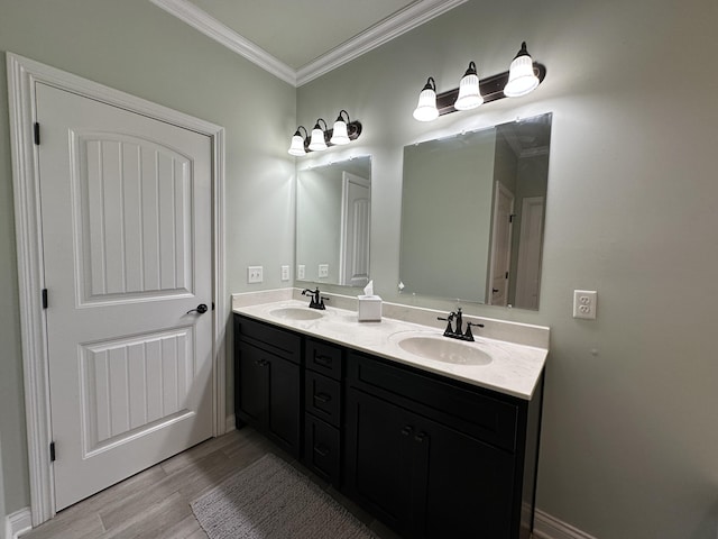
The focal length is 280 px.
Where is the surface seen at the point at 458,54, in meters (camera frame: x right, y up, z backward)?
(0.53, 1.14, -1.51)

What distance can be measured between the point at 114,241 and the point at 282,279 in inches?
43.1

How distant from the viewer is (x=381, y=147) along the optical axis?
185 centimetres

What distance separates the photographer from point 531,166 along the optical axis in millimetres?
1342

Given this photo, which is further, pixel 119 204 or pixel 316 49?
pixel 316 49

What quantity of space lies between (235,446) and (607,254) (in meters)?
2.34

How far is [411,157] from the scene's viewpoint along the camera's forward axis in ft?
5.66

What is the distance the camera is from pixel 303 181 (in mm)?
2338

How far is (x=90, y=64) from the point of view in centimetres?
136

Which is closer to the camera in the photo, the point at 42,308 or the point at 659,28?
the point at 659,28

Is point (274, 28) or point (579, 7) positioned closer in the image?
point (579, 7)

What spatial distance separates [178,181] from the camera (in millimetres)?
1689

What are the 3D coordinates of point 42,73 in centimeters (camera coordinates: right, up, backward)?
(-138, 85, -123)

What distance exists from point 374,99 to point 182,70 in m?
1.16

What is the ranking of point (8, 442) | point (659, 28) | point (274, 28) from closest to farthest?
point (659, 28), point (8, 442), point (274, 28)

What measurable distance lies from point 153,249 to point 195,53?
122 centimetres

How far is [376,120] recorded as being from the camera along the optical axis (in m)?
1.87

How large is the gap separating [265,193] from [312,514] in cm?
199

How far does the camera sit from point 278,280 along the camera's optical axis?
2.32m

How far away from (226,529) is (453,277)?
5.44 ft

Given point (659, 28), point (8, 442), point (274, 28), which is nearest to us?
point (659, 28)

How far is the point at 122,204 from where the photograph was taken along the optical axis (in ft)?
4.87

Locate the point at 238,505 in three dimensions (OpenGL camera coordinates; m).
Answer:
(-0.61, -1.20, -1.45)
